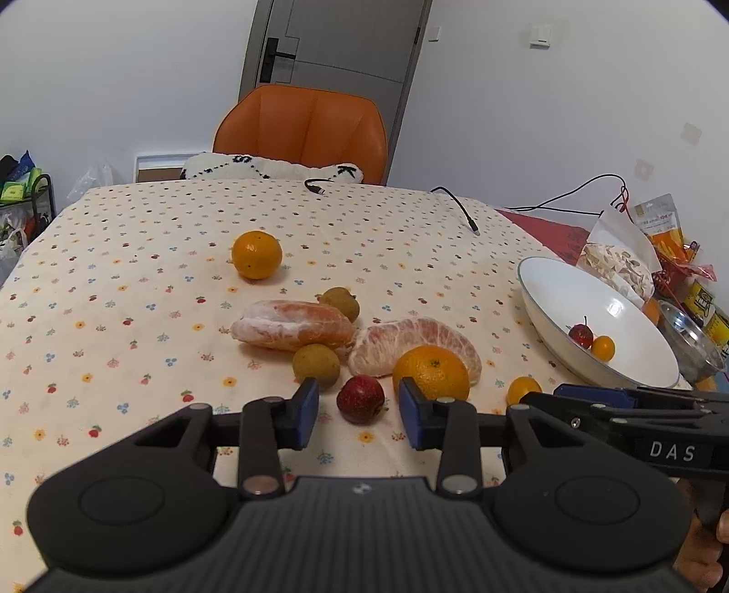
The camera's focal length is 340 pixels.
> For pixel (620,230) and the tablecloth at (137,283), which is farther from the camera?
Pixel (620,230).
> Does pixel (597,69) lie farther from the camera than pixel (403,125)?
No.
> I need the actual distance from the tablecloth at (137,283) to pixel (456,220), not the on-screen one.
~439 millimeters.
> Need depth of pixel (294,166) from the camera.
~809 millimeters.
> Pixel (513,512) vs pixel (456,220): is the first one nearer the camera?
Yes.
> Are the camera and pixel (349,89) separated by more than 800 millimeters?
Yes.
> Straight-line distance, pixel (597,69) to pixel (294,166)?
~995 millimeters.
